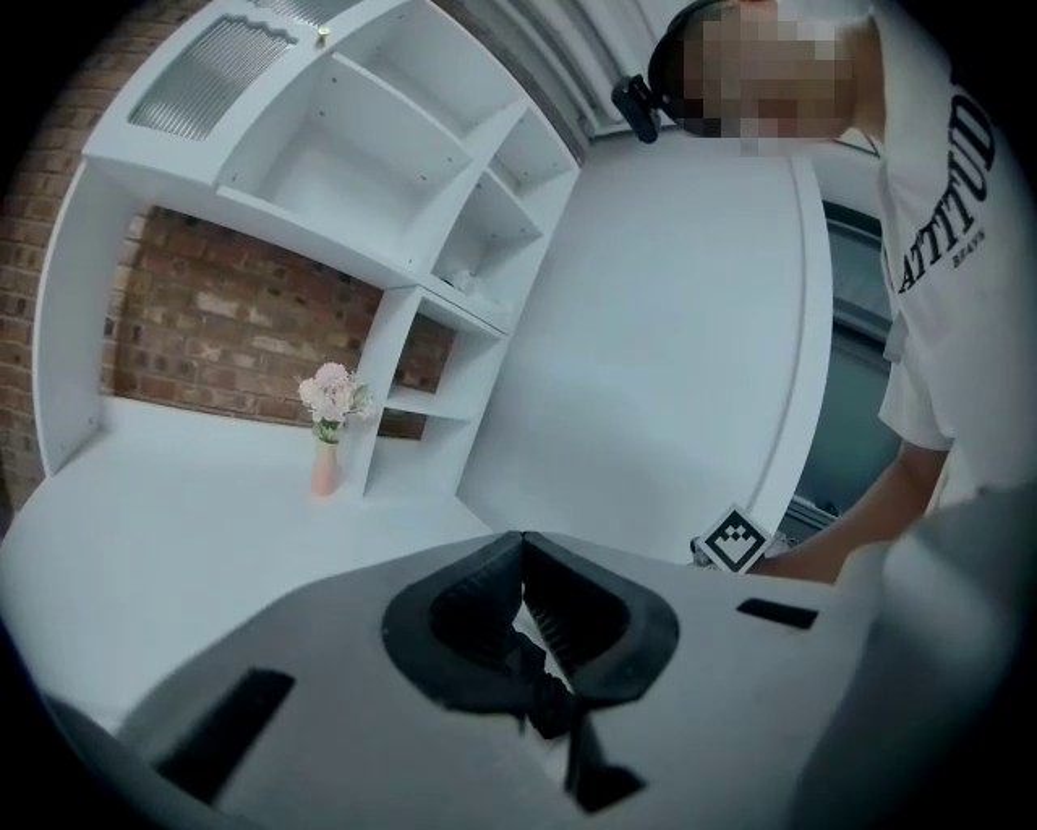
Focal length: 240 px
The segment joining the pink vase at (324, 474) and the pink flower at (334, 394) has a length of 210 mm.
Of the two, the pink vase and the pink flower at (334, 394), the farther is the pink vase.
